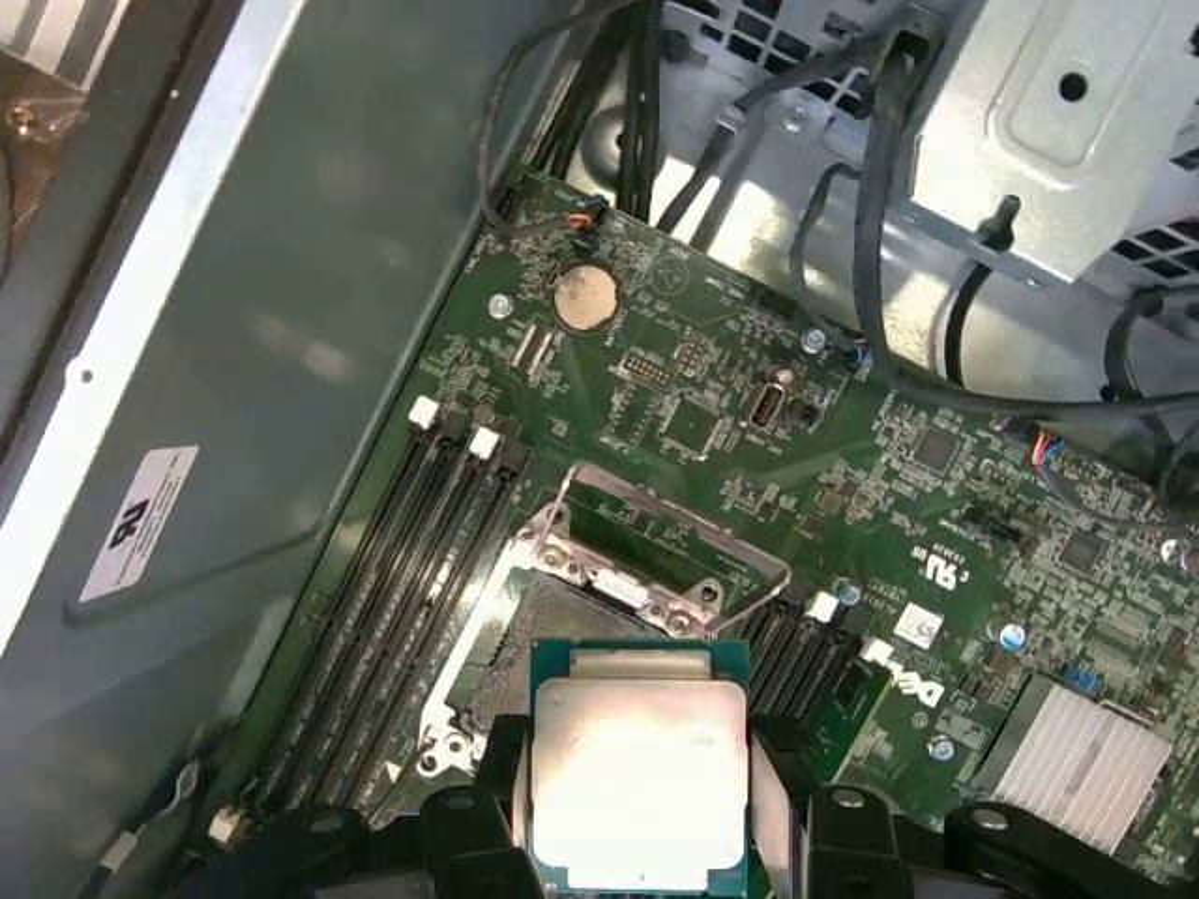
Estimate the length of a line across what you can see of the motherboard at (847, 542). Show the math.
Real size ≈ 27.4 cm
Opposite edges: (347, 506), (1177, 566)
Size in pixels = √((1177 - 347)² + (566 - 506)²) = 832 px
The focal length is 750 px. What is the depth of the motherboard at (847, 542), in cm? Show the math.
Distance from the camera = focal length × real size / size in pixels = 750 × 27.4 / 832 = 24.7 cm
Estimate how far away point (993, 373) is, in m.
0.251
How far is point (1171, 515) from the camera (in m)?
0.234
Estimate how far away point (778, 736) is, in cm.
14.2
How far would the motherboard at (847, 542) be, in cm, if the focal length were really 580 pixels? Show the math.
Distance from the camera = focal length × real size / size in pixels = 580 × 27.4 / 832 = 19.1 cm
